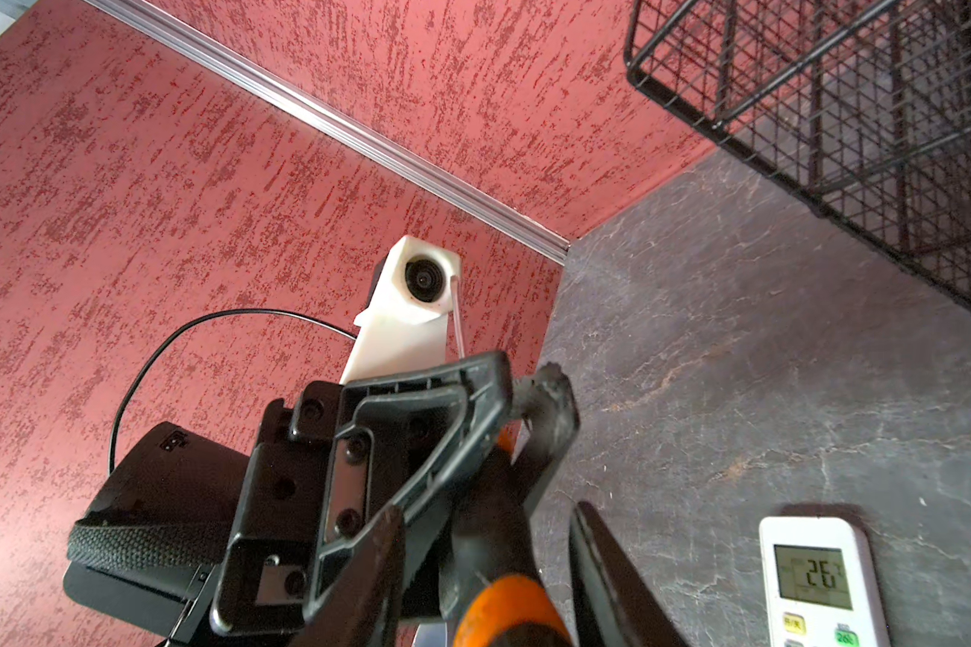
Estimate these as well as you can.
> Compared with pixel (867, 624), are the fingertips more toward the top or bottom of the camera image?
The fingertips are closer to the top edge than pixel (867, 624).
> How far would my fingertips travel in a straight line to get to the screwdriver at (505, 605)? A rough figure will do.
Around 2 cm, I'd say.
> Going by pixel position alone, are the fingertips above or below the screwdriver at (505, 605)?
The fingertips appear above the screwdriver at (505, 605) in the picture.
